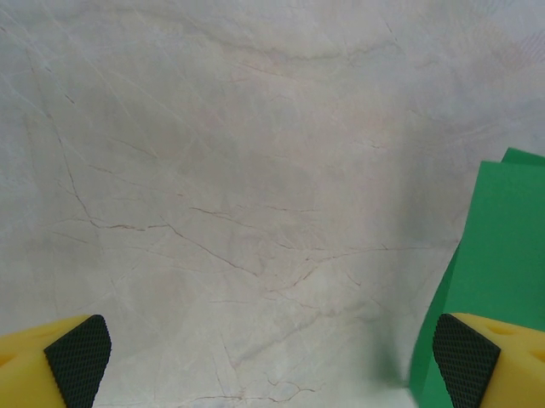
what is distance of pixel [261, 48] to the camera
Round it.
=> That's 22 cm.
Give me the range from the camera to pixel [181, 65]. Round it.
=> Estimated at 19 cm.
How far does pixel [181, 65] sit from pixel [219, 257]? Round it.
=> About 11 cm, straight-line.
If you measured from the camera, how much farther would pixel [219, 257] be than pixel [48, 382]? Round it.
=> Roughly 12 cm.
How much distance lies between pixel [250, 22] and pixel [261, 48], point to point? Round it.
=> That's roughly 2 cm.
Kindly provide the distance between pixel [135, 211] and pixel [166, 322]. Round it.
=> It comes to 6 cm.
